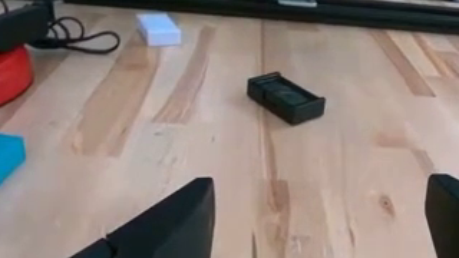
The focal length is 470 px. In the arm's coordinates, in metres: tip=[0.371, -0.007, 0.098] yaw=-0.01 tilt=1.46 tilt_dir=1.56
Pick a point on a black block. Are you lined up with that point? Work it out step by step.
Black block: at (286, 96)
Going straight down, the gripper lands: below the image
Offset right in the image ≈ -0.008 m
Offset up in the image ≈ 0.263 m
Image right, in the arm's axes = (cos(yaw), sin(yaw)) = (cos(-0.01), sin(-0.01)) = (1.000, -0.010)
Image up, in the arm's axes = (-sin(yaw), cos(yaw)) = (0.010, 1.000)
Move = offset right · image right + offset up · image up = -0.008 · (1.000, -0.010) + 0.263 · (0.010, 1.000) = (-0.005, 0.263) m
Goal = tip + move = (0.371, -0.007) + (-0.005, 0.263) = (0.366, 0.256) m
Distance to move = √((-0.005)² + 0.263²) = 0.263 m
Lined up (within 0.02 m)? 0.263 ≥ 0.02, so no
